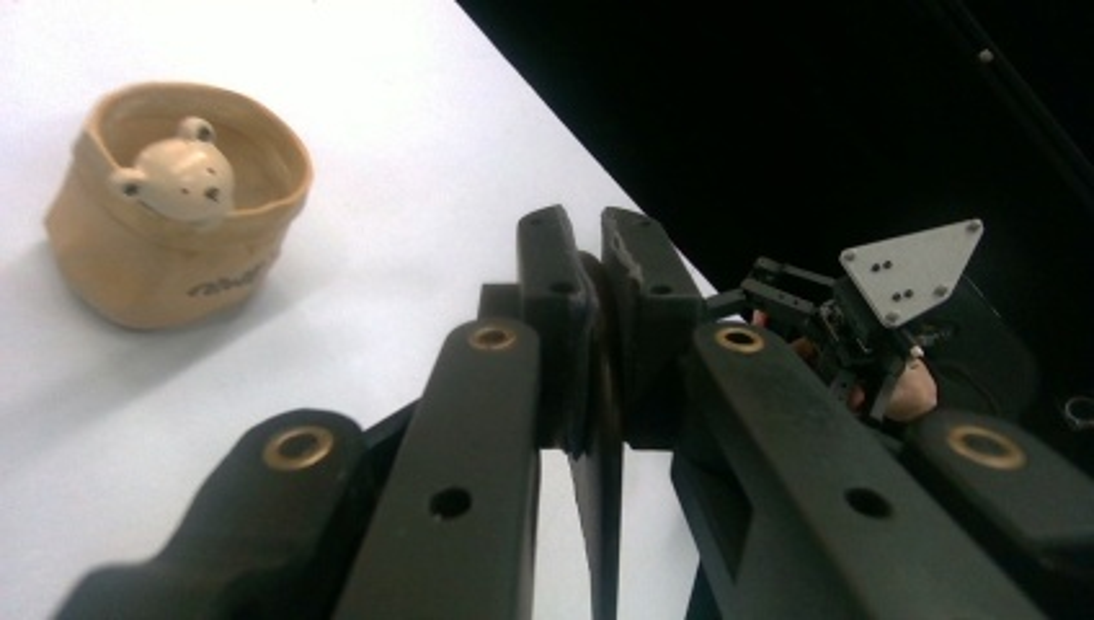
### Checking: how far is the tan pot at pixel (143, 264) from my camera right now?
20.7 cm

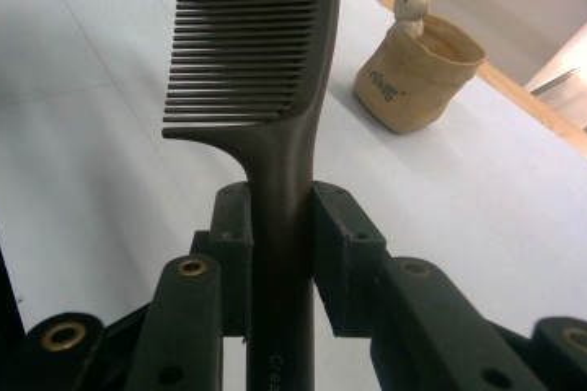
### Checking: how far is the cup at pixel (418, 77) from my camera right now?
28.1 cm

